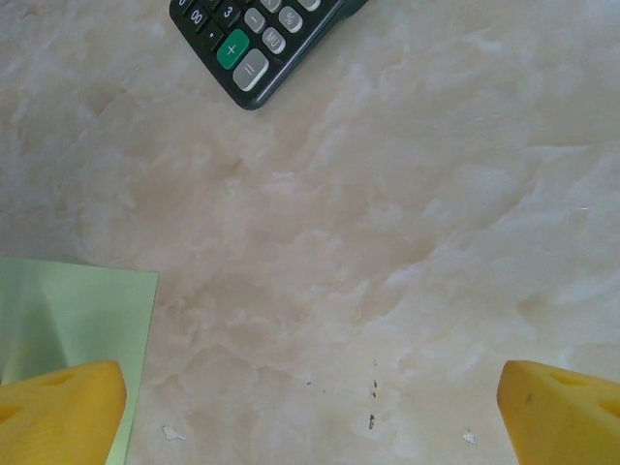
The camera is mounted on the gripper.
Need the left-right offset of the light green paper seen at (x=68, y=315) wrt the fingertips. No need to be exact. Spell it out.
Left one hundred sixty-six millimetres
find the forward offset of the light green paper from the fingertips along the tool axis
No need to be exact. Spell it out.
One hundred forty-two millimetres
